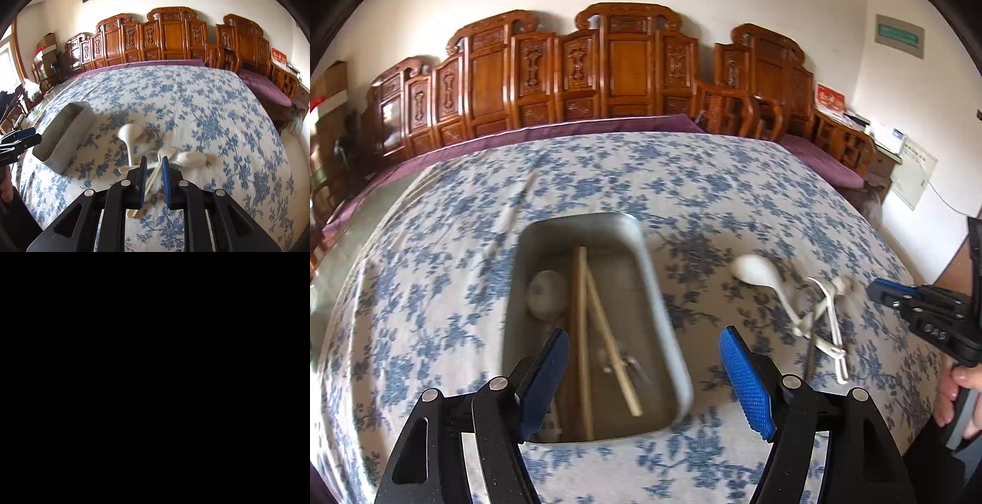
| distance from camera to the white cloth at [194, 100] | 32.5 cm |
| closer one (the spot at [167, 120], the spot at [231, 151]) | The spot at [231, 151] |
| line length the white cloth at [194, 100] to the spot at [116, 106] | 22.9 cm |
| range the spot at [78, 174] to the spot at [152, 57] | 127.6 cm |
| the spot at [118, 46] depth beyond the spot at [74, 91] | 56.0 cm |
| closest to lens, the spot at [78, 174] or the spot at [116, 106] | The spot at [78, 174] |
